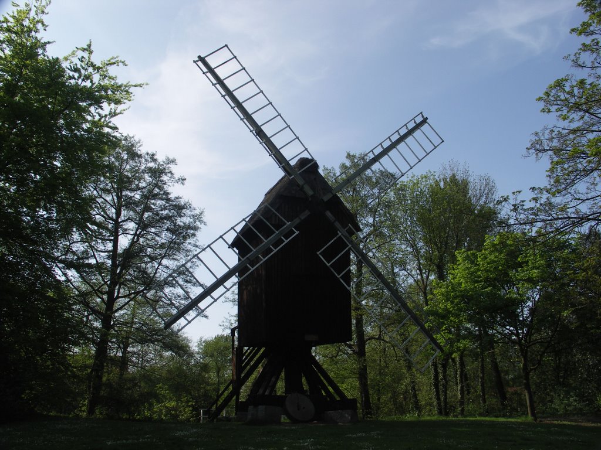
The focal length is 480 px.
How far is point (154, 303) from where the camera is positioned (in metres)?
22.4

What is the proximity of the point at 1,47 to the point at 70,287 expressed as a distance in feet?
29.1

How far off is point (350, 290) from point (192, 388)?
14.9m

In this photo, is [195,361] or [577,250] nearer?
[577,250]

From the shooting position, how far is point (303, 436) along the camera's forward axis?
1181 centimetres

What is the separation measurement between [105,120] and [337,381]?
2037cm

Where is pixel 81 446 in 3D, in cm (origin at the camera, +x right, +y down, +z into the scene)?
(-469, 475, 1019)

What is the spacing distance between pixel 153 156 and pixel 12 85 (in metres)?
9.20

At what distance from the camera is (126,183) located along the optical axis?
2219 centimetres

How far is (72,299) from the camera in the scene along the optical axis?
1551 cm

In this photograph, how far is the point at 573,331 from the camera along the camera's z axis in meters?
21.9

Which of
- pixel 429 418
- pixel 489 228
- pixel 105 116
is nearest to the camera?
pixel 489 228

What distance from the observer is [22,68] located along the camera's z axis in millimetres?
14836

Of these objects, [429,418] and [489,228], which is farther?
[429,418]

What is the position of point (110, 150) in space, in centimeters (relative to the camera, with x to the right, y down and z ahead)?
(-864, -337, 2156)

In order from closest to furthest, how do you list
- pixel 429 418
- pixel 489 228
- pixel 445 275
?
pixel 489 228 → pixel 429 418 → pixel 445 275

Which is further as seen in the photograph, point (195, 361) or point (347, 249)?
point (195, 361)

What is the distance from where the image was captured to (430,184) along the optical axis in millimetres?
30406

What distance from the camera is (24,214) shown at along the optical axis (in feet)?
48.4

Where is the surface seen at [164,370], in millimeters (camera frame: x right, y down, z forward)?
(-6933, 7410, 24141)

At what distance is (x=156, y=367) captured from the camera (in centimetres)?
2434

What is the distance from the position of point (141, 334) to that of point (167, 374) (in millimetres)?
3362

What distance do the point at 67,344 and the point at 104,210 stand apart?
8.59 metres
